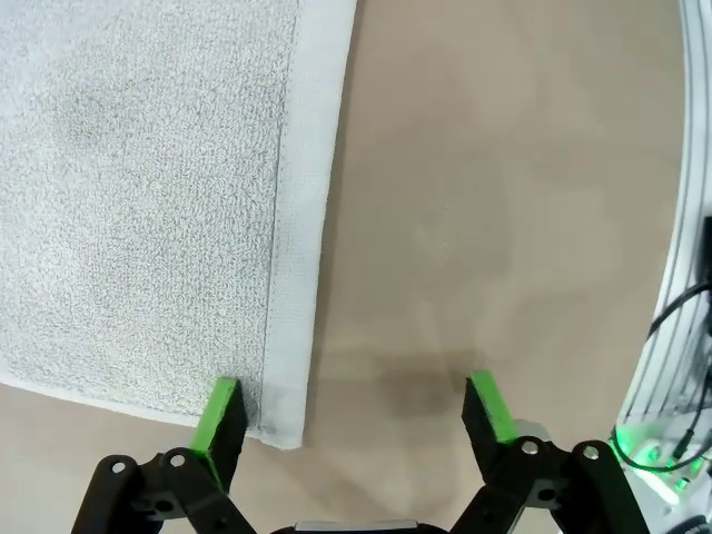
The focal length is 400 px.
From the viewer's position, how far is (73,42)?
0.107 meters

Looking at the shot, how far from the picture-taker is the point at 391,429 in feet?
0.508

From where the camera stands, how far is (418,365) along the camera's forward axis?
0.485 ft

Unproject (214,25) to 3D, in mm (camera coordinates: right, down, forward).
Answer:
(-47, -84, 112)

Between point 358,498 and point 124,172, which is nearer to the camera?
point 124,172

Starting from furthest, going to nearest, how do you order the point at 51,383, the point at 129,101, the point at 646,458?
the point at 646,458 > the point at 51,383 > the point at 129,101

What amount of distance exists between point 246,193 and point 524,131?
0.323 ft

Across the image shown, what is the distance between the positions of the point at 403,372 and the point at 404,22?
12.5cm

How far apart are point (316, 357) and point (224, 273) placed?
0.045 m

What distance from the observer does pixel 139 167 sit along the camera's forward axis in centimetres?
12.3

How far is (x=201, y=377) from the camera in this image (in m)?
0.144

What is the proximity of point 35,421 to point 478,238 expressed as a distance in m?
0.221

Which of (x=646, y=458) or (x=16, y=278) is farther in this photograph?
(x=646, y=458)

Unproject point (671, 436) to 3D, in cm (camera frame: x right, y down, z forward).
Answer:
(35.5, 18.2, 32.5)

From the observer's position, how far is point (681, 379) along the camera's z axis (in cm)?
33.1

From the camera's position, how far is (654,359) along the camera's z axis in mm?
319

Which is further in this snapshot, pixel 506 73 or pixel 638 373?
pixel 638 373

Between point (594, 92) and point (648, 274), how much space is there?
81 mm

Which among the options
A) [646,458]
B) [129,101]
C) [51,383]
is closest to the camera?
[129,101]

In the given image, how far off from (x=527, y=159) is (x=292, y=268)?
0.091m

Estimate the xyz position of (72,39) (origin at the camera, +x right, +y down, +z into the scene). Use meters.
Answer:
(-0.107, -0.089, 0.107)

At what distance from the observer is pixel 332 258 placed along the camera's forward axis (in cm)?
13.6

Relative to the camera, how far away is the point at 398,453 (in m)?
0.158
